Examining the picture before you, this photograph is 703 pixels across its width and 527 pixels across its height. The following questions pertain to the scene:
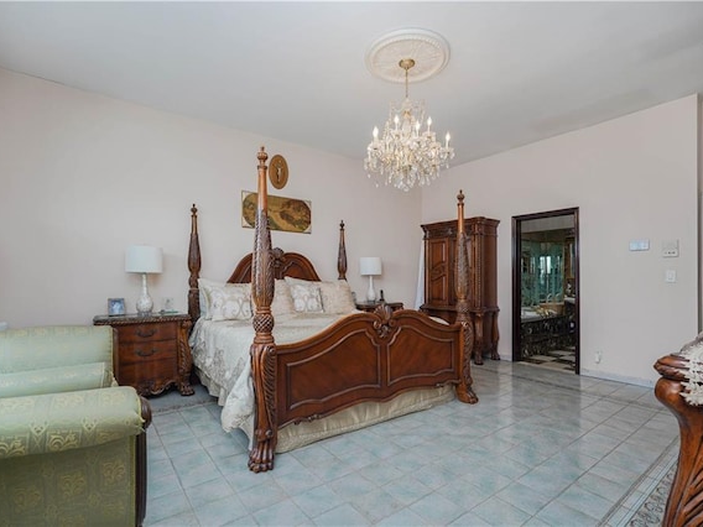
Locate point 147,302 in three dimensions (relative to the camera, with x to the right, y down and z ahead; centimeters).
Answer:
(-198, 38, 371)

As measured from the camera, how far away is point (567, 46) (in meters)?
2.81

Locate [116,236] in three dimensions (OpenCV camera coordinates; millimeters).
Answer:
(-2326, -264, 3800)

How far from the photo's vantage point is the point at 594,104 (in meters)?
3.81

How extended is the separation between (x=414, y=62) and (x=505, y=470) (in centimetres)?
299

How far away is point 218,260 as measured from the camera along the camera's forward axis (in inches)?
174

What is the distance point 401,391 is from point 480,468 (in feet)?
3.08

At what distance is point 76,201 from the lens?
142 inches

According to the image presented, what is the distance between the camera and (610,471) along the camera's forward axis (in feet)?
7.27

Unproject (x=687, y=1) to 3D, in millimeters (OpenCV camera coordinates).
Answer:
(2145, -1668, 2337)

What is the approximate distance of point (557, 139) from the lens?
185 inches

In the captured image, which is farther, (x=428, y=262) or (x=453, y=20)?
(x=428, y=262)

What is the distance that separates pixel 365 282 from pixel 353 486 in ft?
12.2

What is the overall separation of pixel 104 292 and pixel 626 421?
15.8 ft

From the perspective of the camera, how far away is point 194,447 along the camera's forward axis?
2.65m

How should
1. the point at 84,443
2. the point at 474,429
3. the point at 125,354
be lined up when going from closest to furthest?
the point at 84,443 → the point at 474,429 → the point at 125,354

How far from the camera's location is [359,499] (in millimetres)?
1999

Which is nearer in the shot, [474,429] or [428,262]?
[474,429]

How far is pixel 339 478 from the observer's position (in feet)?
7.24

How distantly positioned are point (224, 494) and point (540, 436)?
7.15ft

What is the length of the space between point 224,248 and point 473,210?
3.67m

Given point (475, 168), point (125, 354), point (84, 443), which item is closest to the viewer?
point (84, 443)
